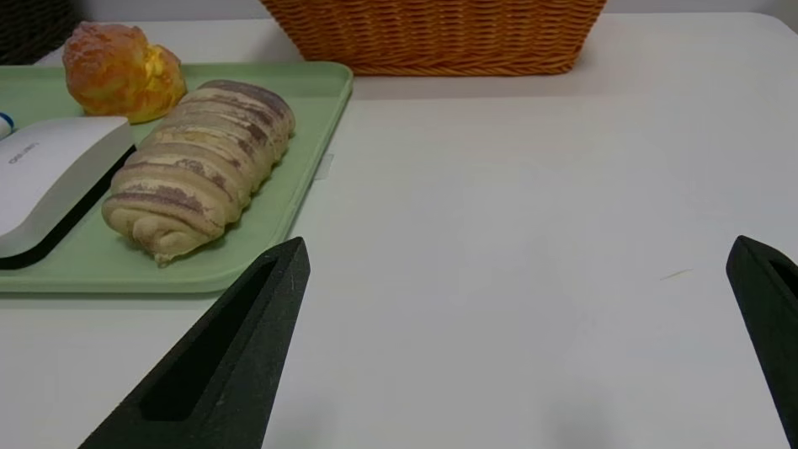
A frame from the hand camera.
How wide is the twisted brown-and-cream bread roll at (193, 174) where the fingers would close on it (centimeters)? Round it.
6 centimeters
Looking at this photo, what's the depth of the twisted brown-and-cream bread roll at (193, 174) (centimeters)? Round it.
27 centimeters
